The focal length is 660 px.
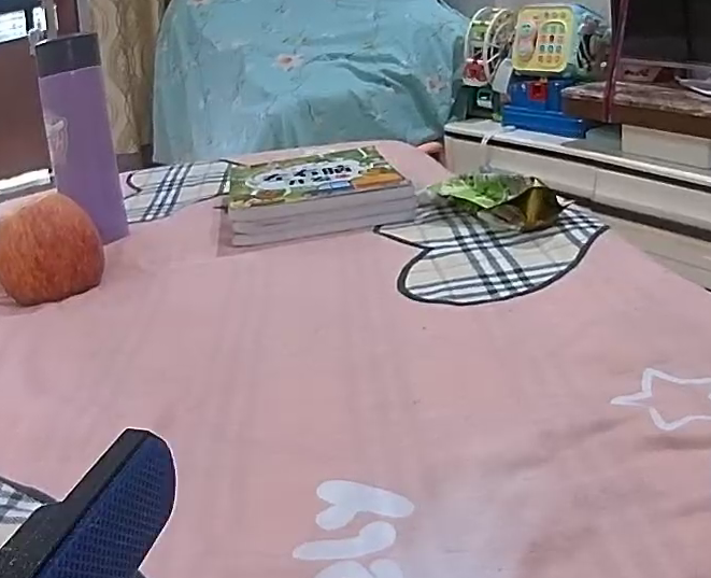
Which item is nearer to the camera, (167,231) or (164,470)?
(164,470)

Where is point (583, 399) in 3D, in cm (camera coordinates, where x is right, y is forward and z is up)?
(9.8, 27.5, -5.0)

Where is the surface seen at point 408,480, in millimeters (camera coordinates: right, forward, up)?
(19, 246, -73)

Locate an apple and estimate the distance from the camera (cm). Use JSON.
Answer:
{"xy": [45, 248], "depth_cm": 43.5}

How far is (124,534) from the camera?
0.095 meters

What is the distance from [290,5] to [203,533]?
1946mm

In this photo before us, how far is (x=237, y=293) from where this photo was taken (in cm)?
43.2

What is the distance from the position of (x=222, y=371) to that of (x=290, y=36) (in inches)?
65.33

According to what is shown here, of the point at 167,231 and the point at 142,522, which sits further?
the point at 167,231

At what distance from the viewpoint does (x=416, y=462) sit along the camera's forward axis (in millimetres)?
255

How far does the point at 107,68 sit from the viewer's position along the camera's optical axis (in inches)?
80.41

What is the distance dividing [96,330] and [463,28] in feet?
5.253

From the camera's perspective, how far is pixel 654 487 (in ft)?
0.714

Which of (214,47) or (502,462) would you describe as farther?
(214,47)

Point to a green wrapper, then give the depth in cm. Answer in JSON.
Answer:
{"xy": [502, 197], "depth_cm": 48.8}

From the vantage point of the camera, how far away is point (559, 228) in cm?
46.2

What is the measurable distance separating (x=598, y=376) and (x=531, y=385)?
3.2cm

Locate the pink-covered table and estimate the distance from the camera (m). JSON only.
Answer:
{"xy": [363, 375], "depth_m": 0.321}

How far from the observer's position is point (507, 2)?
5.558 feet

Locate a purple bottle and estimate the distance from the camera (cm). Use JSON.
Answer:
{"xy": [83, 138], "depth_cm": 50.3}

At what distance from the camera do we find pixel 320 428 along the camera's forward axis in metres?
0.285
